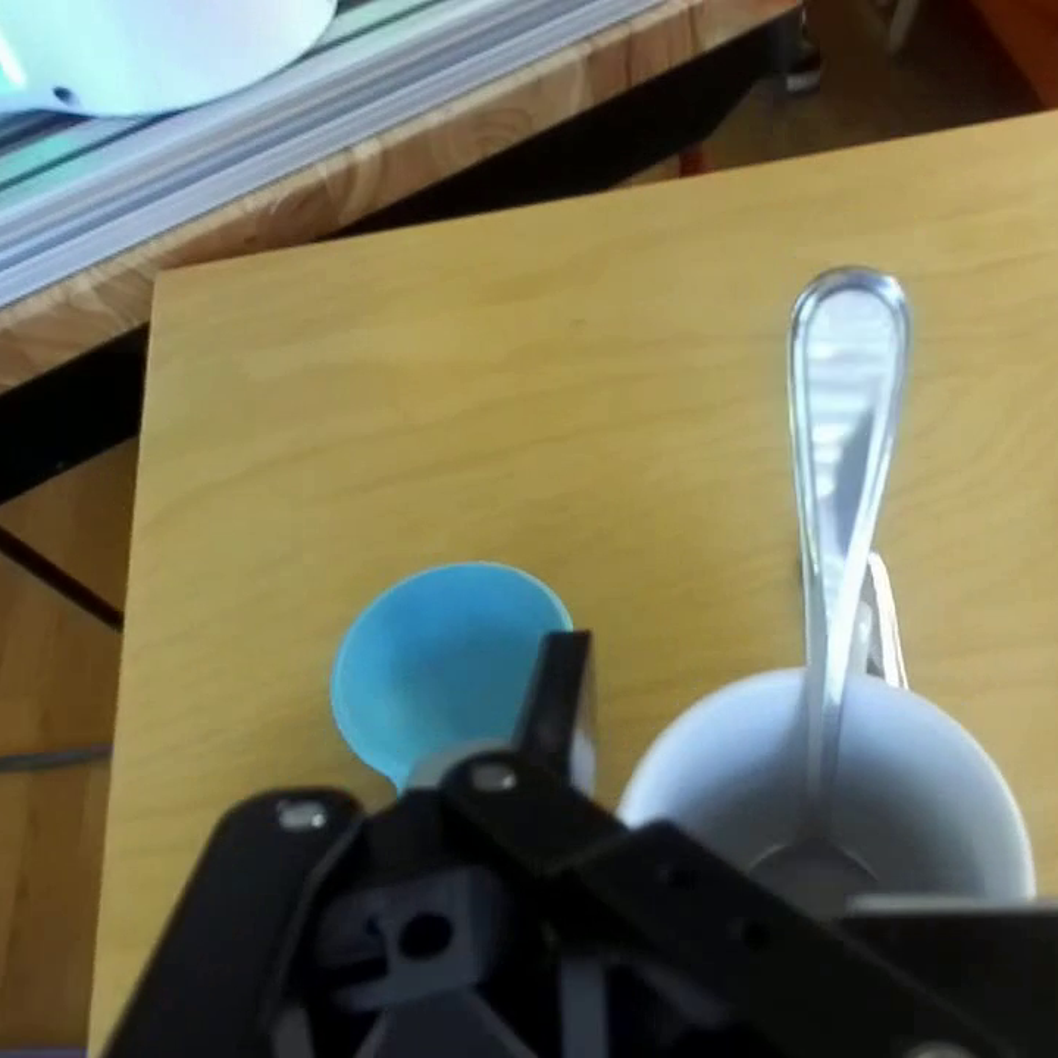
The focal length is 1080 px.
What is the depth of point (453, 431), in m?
0.40
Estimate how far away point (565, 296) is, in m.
0.44
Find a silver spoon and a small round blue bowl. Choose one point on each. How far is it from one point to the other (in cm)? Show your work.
Silver spoon: at (851, 306), depth ≈ 18.8 cm
Small round blue bowl: at (440, 648), depth ≈ 33.0 cm
Offset across the image ≈ 12.8 cm
Depth offset = 33.0 − 18.8 = 14.2 cm
Distance = √(offset across the image² + depth offset²) = √(12.8² + 14.2²) = 19.1 cm
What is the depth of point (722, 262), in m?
0.45
